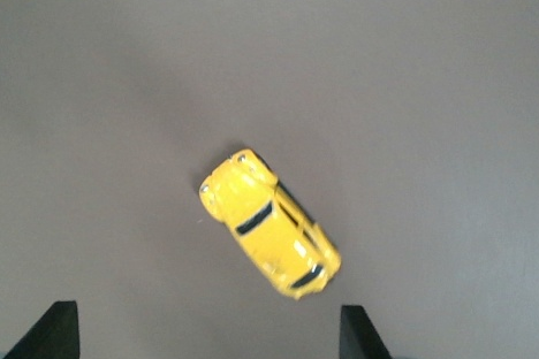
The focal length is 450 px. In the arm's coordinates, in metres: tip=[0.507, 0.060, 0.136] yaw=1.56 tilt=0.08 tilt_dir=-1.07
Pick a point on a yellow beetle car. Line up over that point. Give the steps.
Yellow beetle car: at (243, 195)
Where the gripper would land: (236, 220)
Gap right in the picture ≈ 0.005 m
Gap up in the picture ≈ 0.016 m
Picture right, in the arm's axes = (cos(yaw), sin(yaw)) = (cos(1.56), sin(1.56)) = (0.011, 1.000)
Picture up, in the arm's axes = (-sin(yaw), cos(yaw)) = (-1.000, 0.011)
Move = gap right · picture right + gap up · picture up = 0.005 · (0.011, 1.000) + 0.016 · (-1.000, 0.011) = (-0.016, 0.005) m
New position = tip + move = (0.507, 0.060) + (-0.016, 0.005) = (0.491, 0.065) m
Length of the move = √((-0.016)² + 0.005²) = 0.017 m
Lined up before the move (within 0.02 m)? 0.017 < 0.02, so yes
